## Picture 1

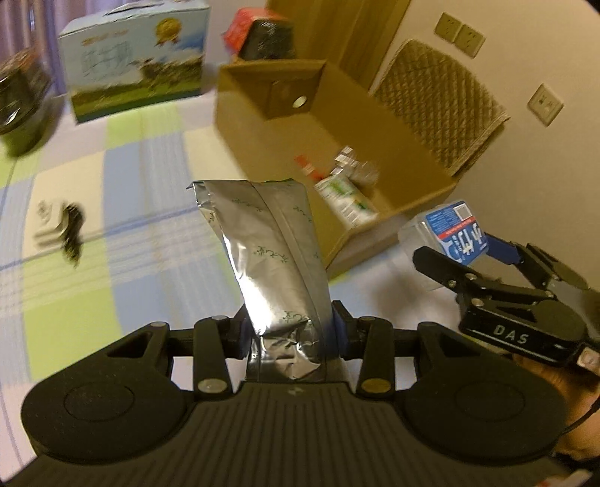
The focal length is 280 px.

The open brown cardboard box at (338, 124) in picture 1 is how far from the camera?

~19.7 inches

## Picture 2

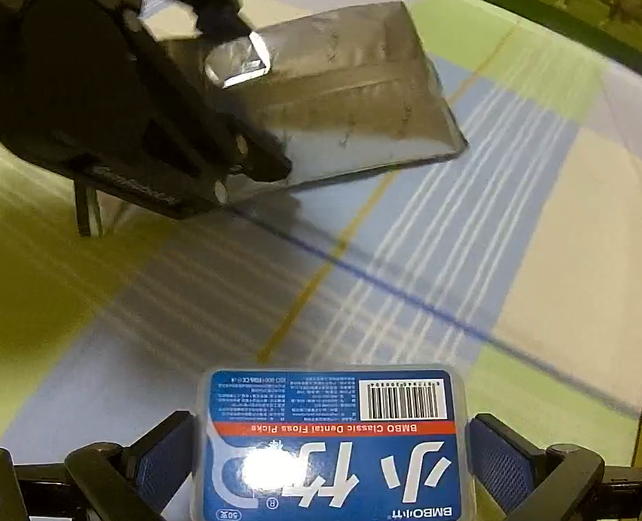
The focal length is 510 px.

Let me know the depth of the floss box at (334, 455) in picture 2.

~4.9 inches

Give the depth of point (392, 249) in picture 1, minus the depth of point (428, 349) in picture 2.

8.4 inches

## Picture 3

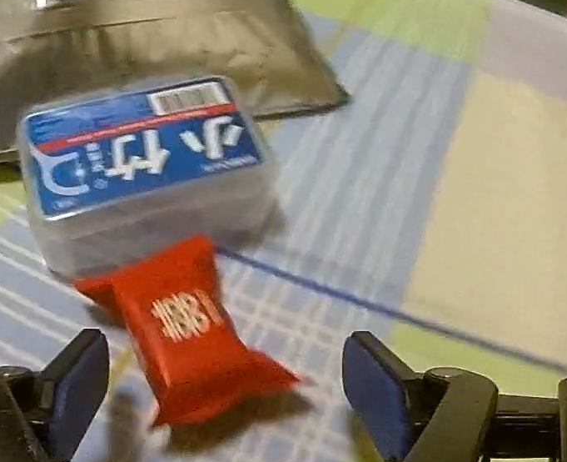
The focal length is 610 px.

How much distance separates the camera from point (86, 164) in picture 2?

~4.8 inches

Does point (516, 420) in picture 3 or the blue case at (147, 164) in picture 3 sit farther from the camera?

The blue case at (147, 164) in picture 3

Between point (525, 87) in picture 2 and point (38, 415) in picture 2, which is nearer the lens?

Point (38, 415) in picture 2

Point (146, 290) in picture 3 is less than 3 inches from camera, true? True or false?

False

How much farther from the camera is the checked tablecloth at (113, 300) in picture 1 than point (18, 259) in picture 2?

2.5 inches

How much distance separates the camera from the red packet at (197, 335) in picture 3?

~6.7 inches

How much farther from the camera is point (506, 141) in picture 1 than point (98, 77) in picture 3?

14.8 inches

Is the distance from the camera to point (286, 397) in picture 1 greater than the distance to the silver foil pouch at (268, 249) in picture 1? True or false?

False

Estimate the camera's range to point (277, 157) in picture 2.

~8.2 inches

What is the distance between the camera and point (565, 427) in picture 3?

~3.1 inches

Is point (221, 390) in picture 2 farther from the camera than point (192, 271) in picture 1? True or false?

False

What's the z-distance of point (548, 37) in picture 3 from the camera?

~14.3 inches

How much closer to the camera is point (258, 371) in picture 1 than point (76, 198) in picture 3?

3.2 inches

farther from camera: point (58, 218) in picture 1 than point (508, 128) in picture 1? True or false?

False

